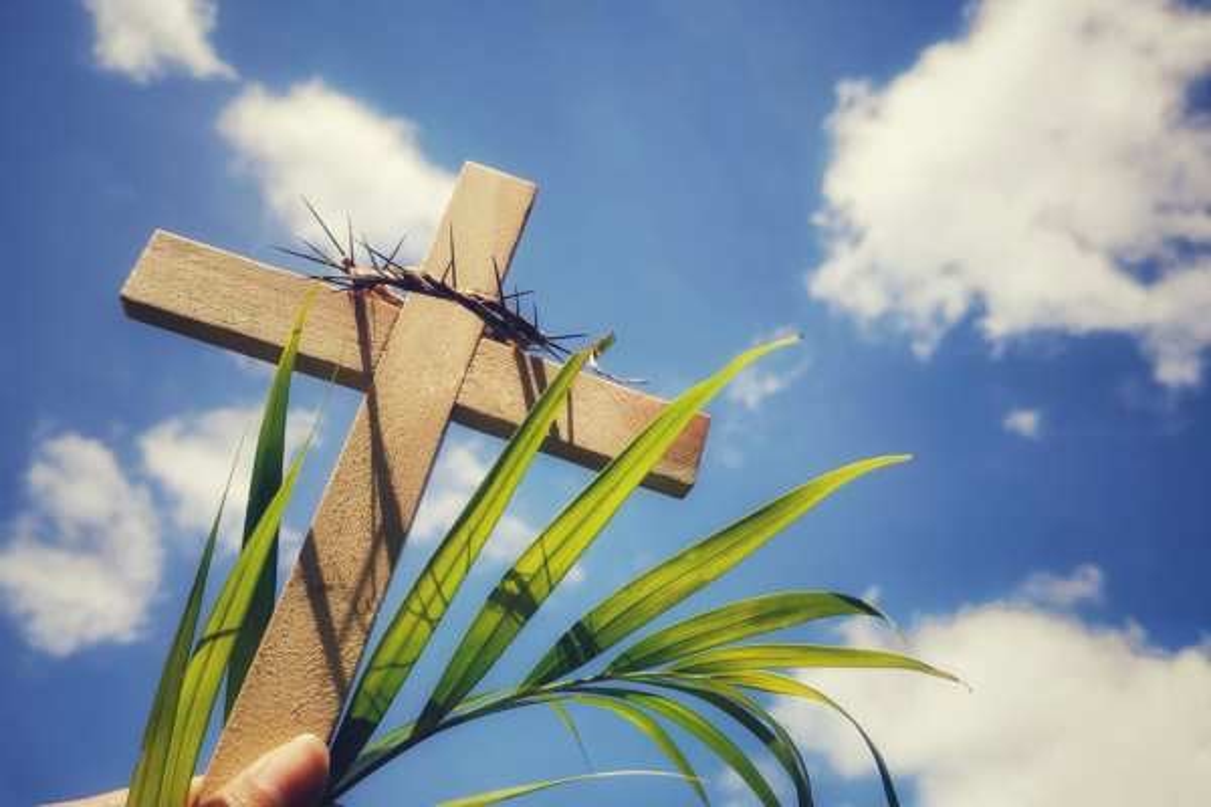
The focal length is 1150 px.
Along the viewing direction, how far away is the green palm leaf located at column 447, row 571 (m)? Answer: The green palm leaf located at column 447, row 571 sits about 0.294 m away.
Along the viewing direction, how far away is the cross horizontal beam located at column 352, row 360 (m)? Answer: The cross horizontal beam located at column 352, row 360 sits about 0.352 m away.
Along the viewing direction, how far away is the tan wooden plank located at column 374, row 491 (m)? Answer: The tan wooden plank located at column 374, row 491 sits about 0.324 m away.
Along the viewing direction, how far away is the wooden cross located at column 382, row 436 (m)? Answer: The wooden cross located at column 382, row 436 sits about 0.333 m away.
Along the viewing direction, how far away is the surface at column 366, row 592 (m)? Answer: The surface at column 366, row 592 sits about 0.311 m away.
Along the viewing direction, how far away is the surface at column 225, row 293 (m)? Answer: The surface at column 225, row 293 sits about 0.356 m away.
